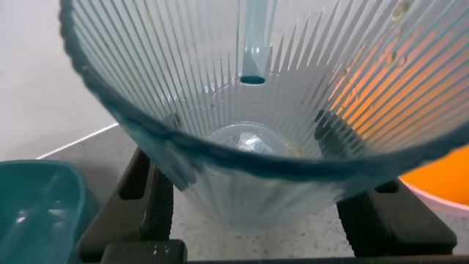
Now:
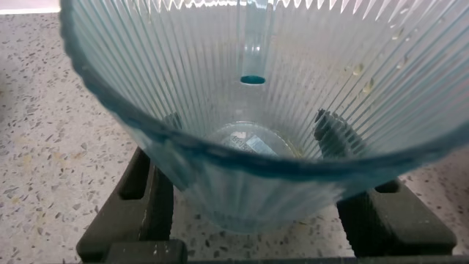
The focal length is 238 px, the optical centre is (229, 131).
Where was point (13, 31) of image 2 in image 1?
[106, 141]
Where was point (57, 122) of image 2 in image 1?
hidden
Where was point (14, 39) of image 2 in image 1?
[108, 146]
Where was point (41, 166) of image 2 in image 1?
hidden
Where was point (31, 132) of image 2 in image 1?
hidden
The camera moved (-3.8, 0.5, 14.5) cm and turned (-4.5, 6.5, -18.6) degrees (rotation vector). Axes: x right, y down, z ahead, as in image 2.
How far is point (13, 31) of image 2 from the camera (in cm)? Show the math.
In image 1: (106, 141)
Lens distortion: small
Without the rotation = (106, 141) rotated by (4.5, -6.5, 18.6) degrees = (76, 75)
Disparity in x = 76 - 13 = 63 px
Pixels from centre = 76 - 229 = -153 px
Depth = (focal length * move right - pixels from centre * move ahead) / disparity = (238 * (-3.8) - (-153) * 14.5) / 63 = (-904.4 - (-2218.5)) / 63 = 1314.1 / 63 = 20.9 cm
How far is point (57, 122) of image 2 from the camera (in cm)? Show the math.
In image 1: hidden, so can't triangulate
Depth by eye: about 16.1 cm
